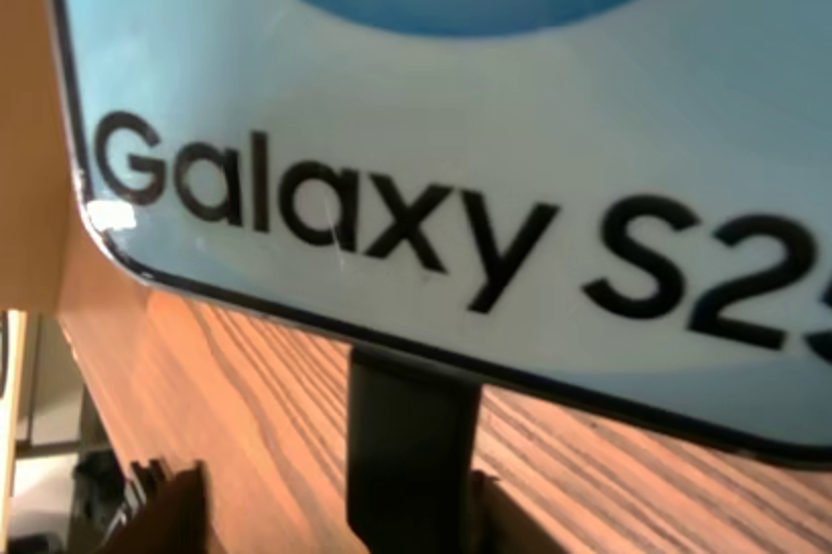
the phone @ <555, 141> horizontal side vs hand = right
